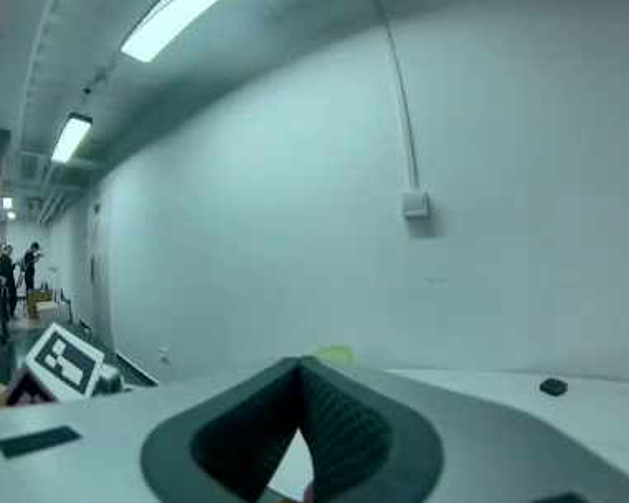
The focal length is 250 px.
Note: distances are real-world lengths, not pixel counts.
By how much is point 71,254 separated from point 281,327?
15.573ft

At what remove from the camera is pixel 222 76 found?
138.6 cm

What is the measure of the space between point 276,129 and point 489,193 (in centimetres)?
98.9

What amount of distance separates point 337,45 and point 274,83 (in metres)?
0.39

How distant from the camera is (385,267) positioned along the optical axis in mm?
931

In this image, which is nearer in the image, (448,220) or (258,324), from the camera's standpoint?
(448,220)

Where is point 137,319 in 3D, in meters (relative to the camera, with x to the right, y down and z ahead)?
(-1.561, 0.631, 1.889)

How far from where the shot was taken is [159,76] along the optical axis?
5.048ft

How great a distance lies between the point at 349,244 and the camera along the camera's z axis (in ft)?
3.27

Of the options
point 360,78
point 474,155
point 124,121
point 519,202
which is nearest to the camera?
point 519,202

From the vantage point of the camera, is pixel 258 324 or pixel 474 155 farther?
pixel 258 324

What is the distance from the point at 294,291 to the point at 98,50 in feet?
7.07

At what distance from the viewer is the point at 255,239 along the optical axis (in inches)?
48.23

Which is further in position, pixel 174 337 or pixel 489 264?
pixel 174 337

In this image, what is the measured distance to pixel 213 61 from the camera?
1.44m

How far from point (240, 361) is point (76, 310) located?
4.17m

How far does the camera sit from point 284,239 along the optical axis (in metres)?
1.14

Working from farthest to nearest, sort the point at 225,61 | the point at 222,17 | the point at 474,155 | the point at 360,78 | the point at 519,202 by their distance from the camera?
1. the point at 225,61
2. the point at 222,17
3. the point at 360,78
4. the point at 474,155
5. the point at 519,202

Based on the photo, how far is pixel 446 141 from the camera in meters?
0.81

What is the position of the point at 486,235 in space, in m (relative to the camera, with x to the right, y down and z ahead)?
(0.587, -0.049, 0.767)

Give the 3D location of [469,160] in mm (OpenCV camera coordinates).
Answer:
(555, -312, 781)

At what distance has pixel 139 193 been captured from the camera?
74.42 inches

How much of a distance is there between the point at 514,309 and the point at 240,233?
123.7 cm
